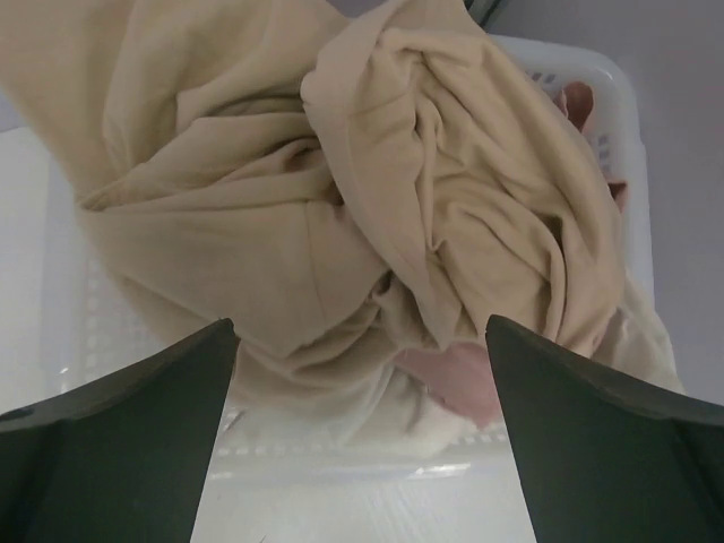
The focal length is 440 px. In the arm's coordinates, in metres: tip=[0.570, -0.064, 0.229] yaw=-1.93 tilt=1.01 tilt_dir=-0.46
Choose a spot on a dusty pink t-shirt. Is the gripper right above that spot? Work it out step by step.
Dusty pink t-shirt: pixel (463, 379)
Going straight down, the gripper lands at: (346, 326)
Offset right in the image ≈ 0.066 m
Offset up in the image ≈ -0.028 m
Image right, in the arm's axes = (cos(yaw), sin(yaw)) = (cos(-1.93), sin(-1.93)) = (-0.352, -0.936)
Image up, in the arm's axes = (-sin(yaw), cos(yaw)) = (0.936, -0.352)
Move = offset right × image right + offset up × image up = 0.066 × (-0.352, -0.936) + (-0.028) × (0.936, -0.352) = (-0.049, -0.052) m
Goal = tip + move = (0.570, -0.064) + (-0.049, -0.052) = (0.521, -0.116) m
Distance to move = √((-0.049)² + (-0.052)²) = 0.071 m
Lined up (within 0.02 m)? 0.071 ≥ 0.02, so no
